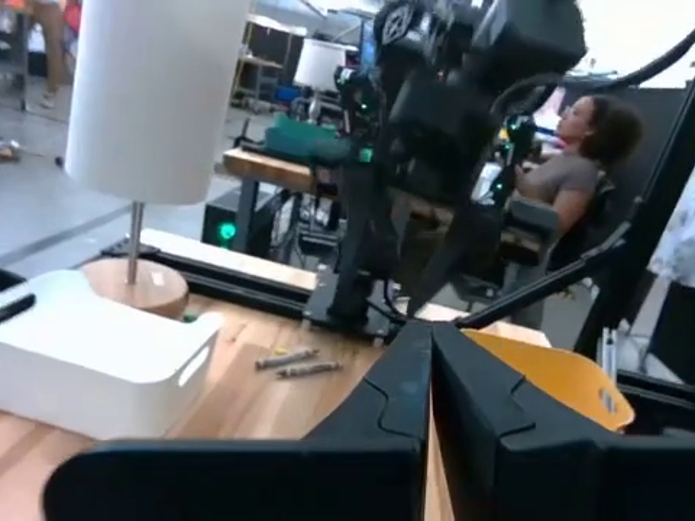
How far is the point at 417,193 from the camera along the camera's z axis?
317 mm

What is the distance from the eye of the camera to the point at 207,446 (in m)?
0.036

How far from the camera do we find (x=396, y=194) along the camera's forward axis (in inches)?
12.87

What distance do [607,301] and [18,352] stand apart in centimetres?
67.7

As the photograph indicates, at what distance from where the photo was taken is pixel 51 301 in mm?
523

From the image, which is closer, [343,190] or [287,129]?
[343,190]

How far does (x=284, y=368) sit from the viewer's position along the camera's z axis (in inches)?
23.46

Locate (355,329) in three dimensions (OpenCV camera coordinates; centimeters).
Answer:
(1.3, 10.1, 69.0)

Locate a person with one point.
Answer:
[575,152]

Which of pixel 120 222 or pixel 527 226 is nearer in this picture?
pixel 527 226

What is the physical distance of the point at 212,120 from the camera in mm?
554

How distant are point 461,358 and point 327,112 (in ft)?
8.368

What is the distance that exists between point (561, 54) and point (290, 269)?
648mm

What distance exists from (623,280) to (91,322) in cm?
66.6

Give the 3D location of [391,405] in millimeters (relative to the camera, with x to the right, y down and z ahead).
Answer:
(6, 20, 65)

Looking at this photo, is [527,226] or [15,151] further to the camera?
[15,151]

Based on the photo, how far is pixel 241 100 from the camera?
16.876 feet

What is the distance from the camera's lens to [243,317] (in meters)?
0.689
